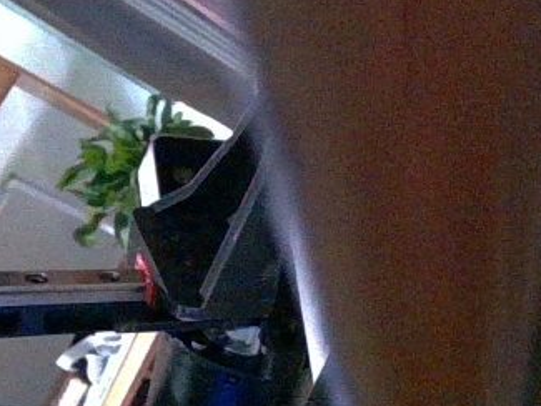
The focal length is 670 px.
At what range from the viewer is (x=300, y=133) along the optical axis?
96mm

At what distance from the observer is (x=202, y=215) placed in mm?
184

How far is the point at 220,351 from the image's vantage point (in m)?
0.18

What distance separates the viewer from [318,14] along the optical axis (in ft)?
0.33

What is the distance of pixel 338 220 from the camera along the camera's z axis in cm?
9.5

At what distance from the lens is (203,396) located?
0.18m

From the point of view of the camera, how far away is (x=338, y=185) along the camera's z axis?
9.6 centimetres
